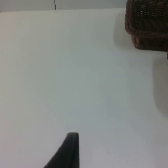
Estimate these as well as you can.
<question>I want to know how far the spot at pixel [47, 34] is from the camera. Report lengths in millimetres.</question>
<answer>662mm</answer>
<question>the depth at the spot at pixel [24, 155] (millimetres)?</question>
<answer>407mm</answer>
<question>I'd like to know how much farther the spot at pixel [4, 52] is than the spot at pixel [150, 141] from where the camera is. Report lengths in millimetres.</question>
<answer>191mm</answer>
